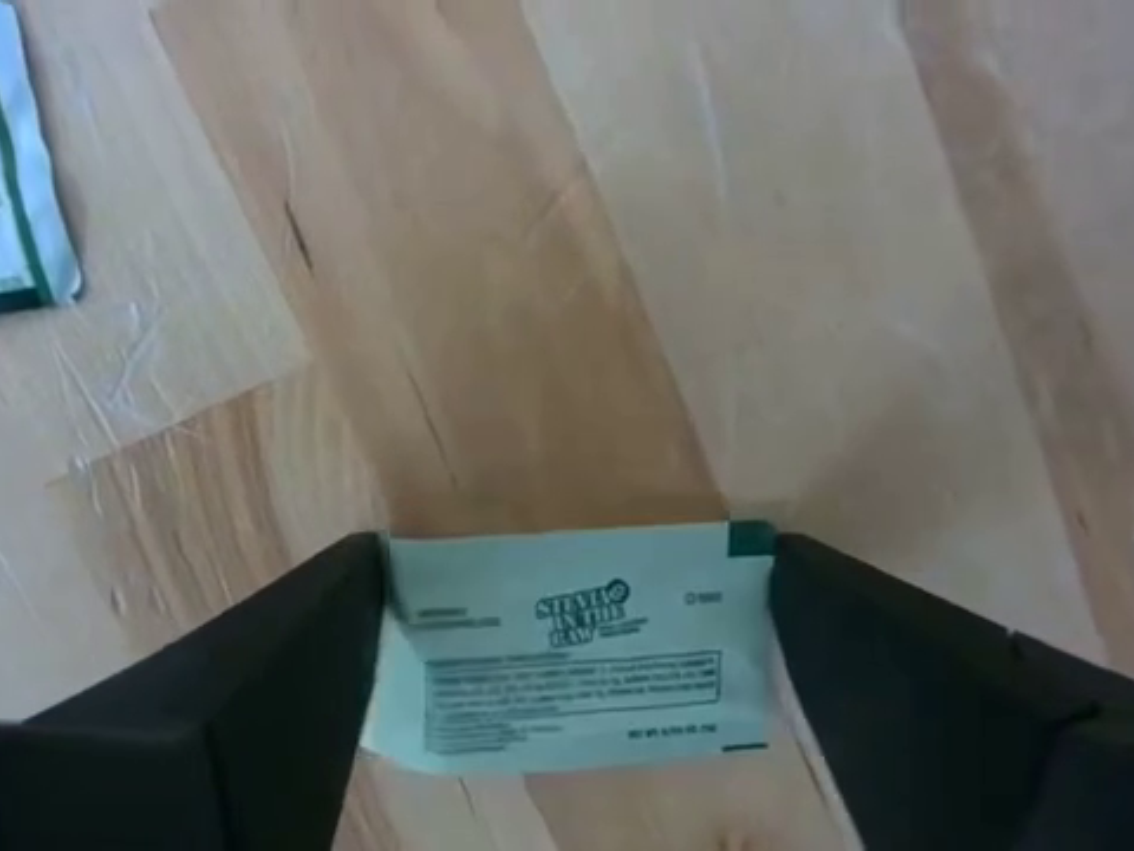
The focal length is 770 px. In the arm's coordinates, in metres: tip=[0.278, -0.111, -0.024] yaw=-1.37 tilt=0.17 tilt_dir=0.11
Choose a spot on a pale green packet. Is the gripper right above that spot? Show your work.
Pale green packet: at (572, 674)
Going straight down, the gripper lands at: (580, 566)
Gap right in the picture ~ -0.004 m
Gap up in the picture ~ -0.004 m
Picture right, in the arm's axes = (cos(yaw), sin(yaw)) = (cos(-1.37), sin(-1.37)) = (0.199, -0.980)
Picture up, in the arm's axes = (-sin(yaw), cos(yaw)) = (0.980, 0.199)
Move = gap right * picture right + gap up * picture up = -0.004 * (0.199, -0.980) + (-0.004) * (0.980, 0.199) = (-0.005, 0.003) m
New position = tip + move = (0.278, -0.111) + (-0.005, 0.003) = (0.273, -0.108) m
Length of the move = sqrt((-0.005)**2 + 0.003**2) = 0.006 m
Lined up (within 0.02 m)? 0.006 < 0.02, so yes
